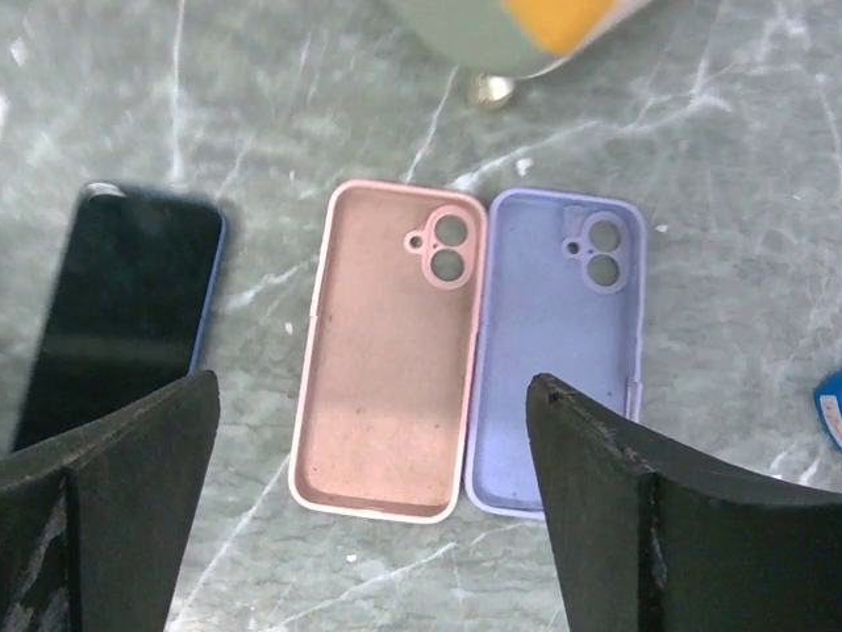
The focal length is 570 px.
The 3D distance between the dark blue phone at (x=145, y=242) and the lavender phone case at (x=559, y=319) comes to 19.8 centimeters.
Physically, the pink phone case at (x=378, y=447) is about 15.4 centimeters in length.
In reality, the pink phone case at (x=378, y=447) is 7.7 centimeters wide.
